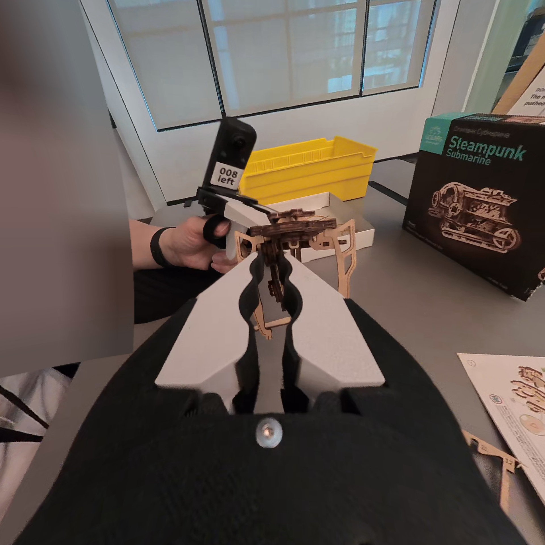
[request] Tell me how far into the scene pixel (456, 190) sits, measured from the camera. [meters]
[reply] 0.300
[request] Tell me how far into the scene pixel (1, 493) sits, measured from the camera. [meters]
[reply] 0.201
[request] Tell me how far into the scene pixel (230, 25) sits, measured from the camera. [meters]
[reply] 2.066
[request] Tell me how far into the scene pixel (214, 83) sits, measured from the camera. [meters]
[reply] 2.274
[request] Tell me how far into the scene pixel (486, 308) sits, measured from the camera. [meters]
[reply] 0.267
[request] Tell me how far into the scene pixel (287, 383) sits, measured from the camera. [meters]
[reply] 0.228
